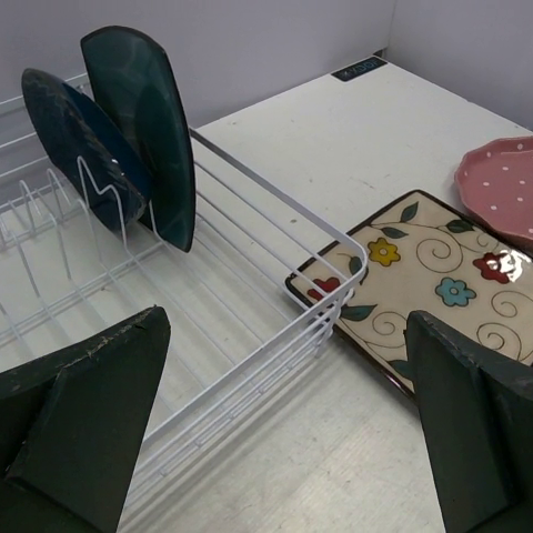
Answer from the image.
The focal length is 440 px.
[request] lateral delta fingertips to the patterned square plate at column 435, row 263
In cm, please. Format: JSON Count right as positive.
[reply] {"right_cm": 14.2}
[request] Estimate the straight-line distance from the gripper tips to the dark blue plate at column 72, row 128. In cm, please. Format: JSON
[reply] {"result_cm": 32.2}
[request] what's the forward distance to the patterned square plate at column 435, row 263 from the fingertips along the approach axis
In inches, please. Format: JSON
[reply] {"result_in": 8.1}
